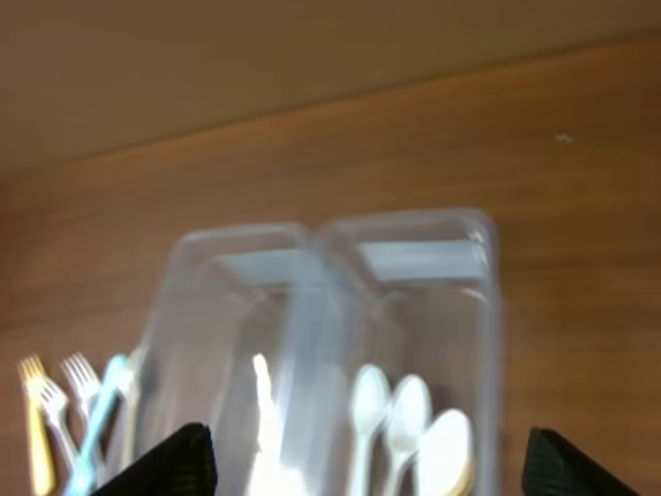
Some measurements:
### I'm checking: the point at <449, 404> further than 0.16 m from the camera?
yes

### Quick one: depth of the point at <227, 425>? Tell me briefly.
The range from the camera to the point at <227, 425> is 0.460 m.

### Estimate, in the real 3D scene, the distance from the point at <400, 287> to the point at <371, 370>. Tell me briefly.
The 3D distance between the point at <400, 287> and the point at <371, 370> comes to 0.075 m.

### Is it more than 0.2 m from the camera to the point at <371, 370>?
yes

